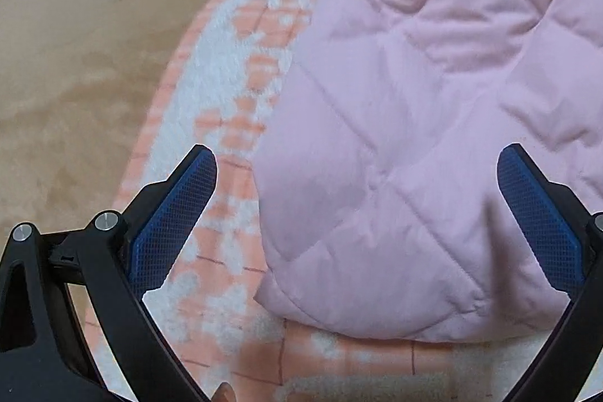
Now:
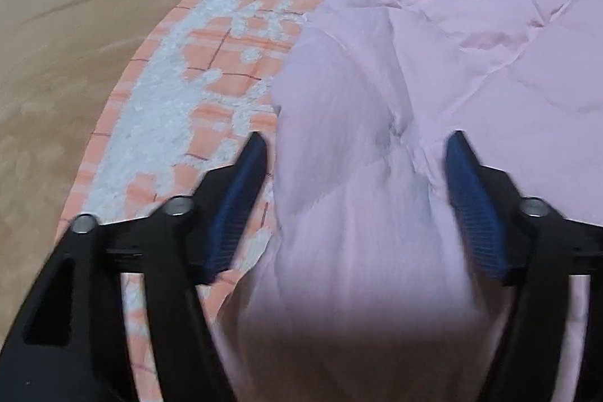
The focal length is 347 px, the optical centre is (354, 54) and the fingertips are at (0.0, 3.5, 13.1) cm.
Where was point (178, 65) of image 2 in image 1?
[229, 31]
